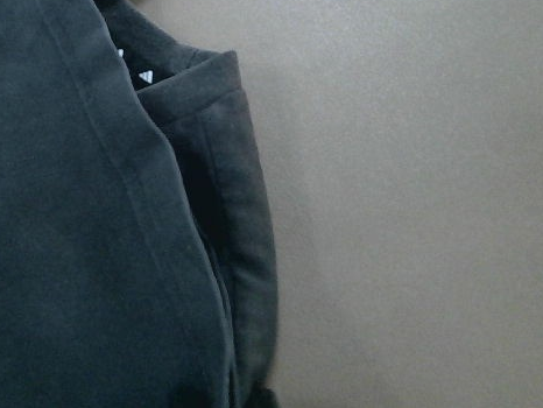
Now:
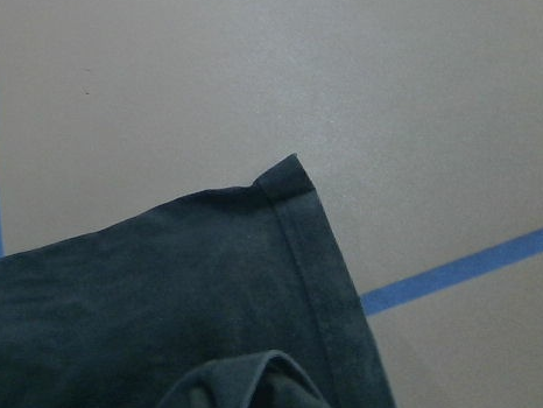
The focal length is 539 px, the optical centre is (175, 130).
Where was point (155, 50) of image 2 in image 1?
out of view
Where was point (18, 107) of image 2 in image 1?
out of view
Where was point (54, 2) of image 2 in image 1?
out of view
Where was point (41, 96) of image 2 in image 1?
out of view
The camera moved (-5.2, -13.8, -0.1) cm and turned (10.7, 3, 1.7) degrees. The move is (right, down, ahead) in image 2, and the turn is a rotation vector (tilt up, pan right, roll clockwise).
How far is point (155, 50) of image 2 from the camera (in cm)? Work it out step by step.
Match in image 1: out of view, so can't triangulate
Estimated depth ≈ 37.1 cm
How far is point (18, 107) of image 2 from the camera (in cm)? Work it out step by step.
Match in image 1: out of view, so can't triangulate
Estimated depth ≈ 36.9 cm
